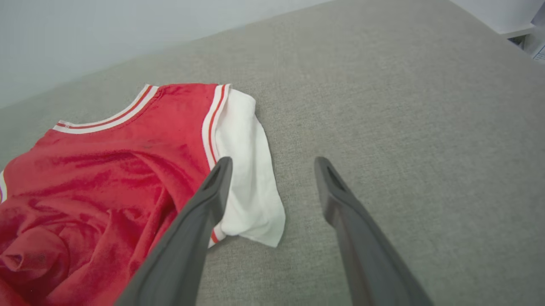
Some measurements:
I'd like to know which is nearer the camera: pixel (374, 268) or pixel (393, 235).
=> Pixel (374, 268) is closest.
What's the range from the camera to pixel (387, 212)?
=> That's 14.9 cm.
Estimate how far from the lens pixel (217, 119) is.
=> Roughly 19.1 cm from the viewpoint.
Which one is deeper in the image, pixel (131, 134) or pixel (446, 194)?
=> My answer is pixel (131, 134).
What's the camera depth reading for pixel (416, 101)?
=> Somewhere near 19.4 cm.
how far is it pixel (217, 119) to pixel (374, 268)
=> 16.6 cm or so.
